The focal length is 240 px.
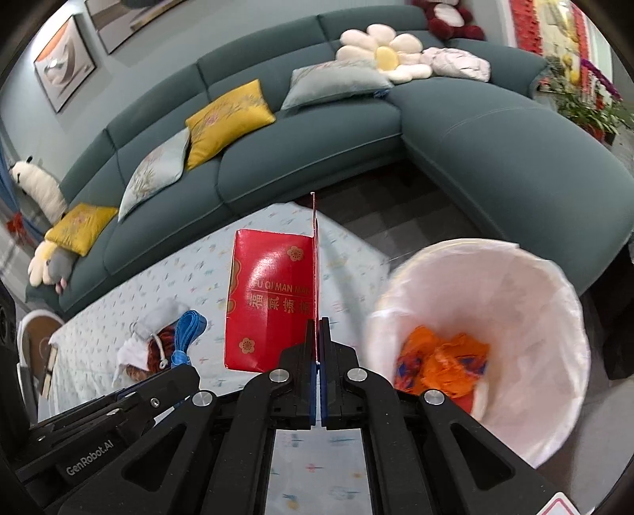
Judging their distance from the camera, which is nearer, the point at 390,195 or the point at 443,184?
the point at 443,184

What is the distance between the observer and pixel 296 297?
0.14m

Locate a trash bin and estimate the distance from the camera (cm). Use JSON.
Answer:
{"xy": [495, 277], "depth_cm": 25.4}

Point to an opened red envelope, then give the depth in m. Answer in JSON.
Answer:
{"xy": [272, 301], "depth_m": 0.131}

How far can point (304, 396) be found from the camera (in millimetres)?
72

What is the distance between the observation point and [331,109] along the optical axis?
0.77m

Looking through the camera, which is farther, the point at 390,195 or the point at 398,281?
the point at 390,195

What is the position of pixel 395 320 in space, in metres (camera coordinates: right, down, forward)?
(0.079, 0.056, 0.239)

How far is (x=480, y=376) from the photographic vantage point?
279 mm

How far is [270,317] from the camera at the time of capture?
0.417 feet

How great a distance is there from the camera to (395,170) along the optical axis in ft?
3.58

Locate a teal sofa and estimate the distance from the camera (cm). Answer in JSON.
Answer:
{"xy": [357, 131], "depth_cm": 72.6}

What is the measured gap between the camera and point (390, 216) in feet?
3.09

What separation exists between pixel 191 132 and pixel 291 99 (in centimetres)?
53.3

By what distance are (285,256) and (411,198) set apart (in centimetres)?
96.0

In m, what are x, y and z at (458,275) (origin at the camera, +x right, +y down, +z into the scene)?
(0.175, 0.011, 0.272)

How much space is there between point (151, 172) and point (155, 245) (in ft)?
1.08

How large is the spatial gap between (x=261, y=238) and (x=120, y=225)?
1.15 meters

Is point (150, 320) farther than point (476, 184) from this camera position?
No

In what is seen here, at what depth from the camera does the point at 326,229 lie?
16.05 inches
